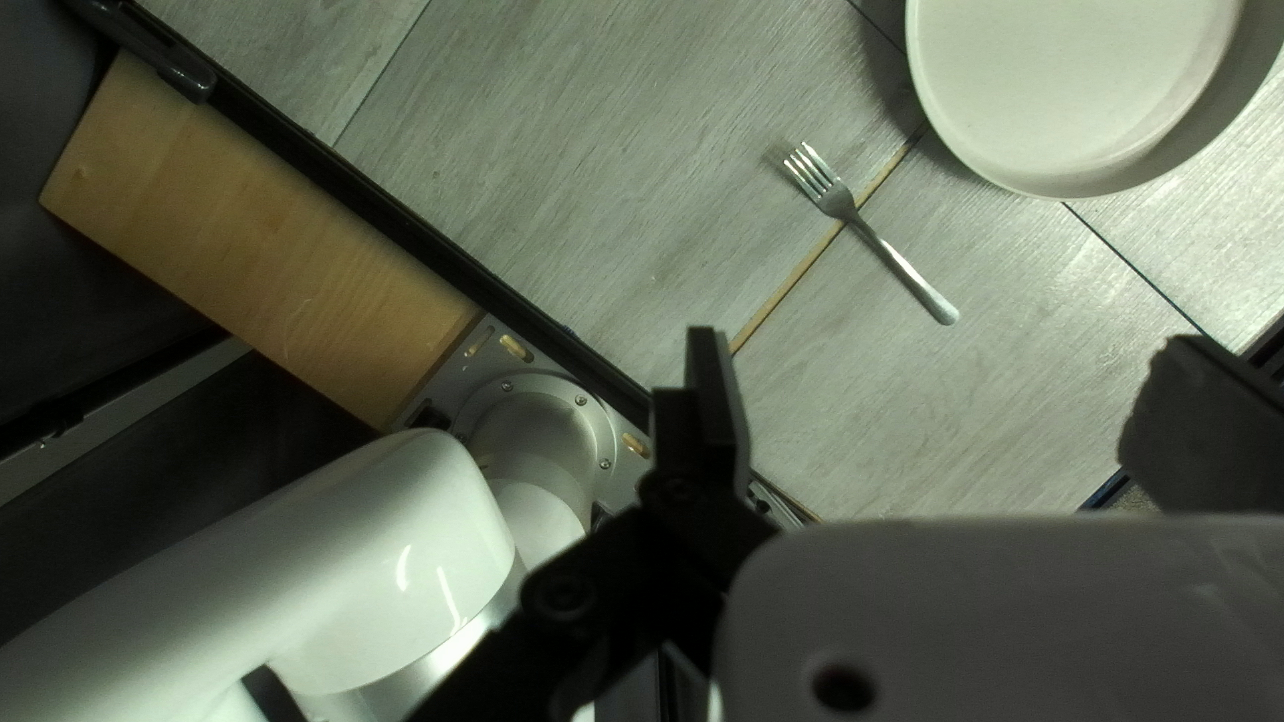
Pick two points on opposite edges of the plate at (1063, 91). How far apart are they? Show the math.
Real size ≈ 21.8 cm
Edge pixels: (919, 99), (1250, 99)
Size in pixels = 1250 - 919 = 331 px
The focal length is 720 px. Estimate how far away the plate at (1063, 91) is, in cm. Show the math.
Distance from the camera = focal length * real size / size in pixels = 720 * 21.8 / 331 = 47.4 cm
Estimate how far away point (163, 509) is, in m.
0.649
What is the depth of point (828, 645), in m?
0.069
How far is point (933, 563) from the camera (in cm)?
7.5
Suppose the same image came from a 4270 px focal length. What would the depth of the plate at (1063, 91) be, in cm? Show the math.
Distance from the camera = focal length * real size / size in pixels = 4270 * 21.8 / 331 = 281.2 cm
